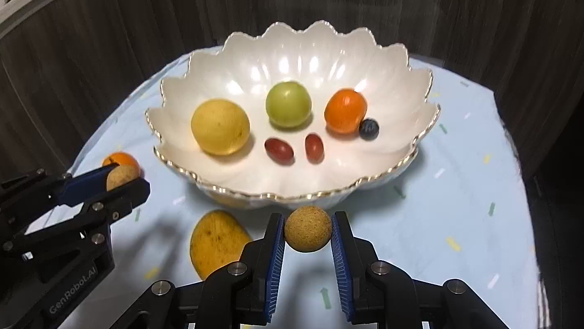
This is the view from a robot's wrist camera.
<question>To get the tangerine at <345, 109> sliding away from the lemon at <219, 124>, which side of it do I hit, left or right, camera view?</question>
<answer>left</answer>
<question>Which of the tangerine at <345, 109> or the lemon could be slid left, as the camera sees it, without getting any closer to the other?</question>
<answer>the lemon</answer>
